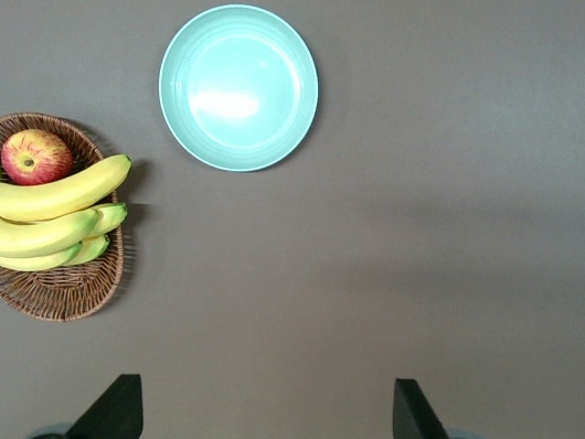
Give me the depth of the spot at pixel (442, 252). [m]
=> 0.590 meters
Is the spot at pixel (453, 194) more distant from the camera than 0.86 meters?
=> No
distance from camera to the spot at pixel (411, 225)? [m]
=> 0.585 meters
How far back from the lens is the spot at pixel (49, 10)? [m]
=> 0.550 meters
Find the real distance, not the image one, between the spot at pixel (123, 99) and the spot at pixel (411, 225). [m]
=> 0.418 meters
How far off is the spot at pixel (94, 105) from whoever took this picture? [m]
=> 0.568 meters
